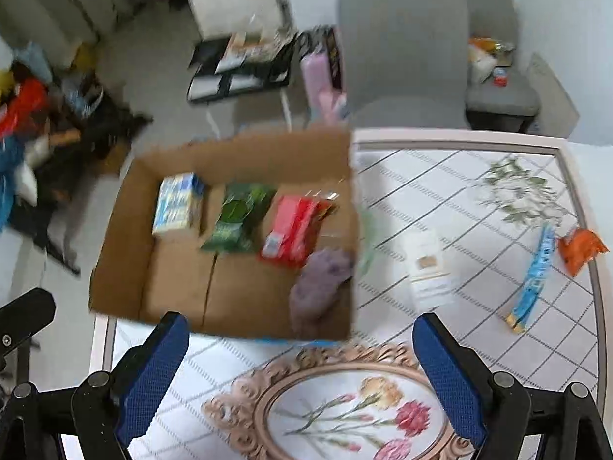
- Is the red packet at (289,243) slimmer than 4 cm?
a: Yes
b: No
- b: No
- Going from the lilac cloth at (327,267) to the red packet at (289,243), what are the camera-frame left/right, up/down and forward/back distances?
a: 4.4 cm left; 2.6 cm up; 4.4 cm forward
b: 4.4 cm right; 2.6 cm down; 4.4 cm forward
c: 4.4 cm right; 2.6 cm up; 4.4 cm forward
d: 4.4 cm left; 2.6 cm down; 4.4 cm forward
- a: 4.4 cm left; 2.6 cm up; 4.4 cm forward
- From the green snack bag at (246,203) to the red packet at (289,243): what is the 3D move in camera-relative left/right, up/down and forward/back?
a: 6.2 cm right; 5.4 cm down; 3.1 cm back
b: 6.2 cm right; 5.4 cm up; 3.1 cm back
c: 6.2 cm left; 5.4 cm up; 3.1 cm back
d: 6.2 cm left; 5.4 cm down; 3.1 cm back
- a: 6.2 cm right; 5.4 cm down; 3.1 cm back
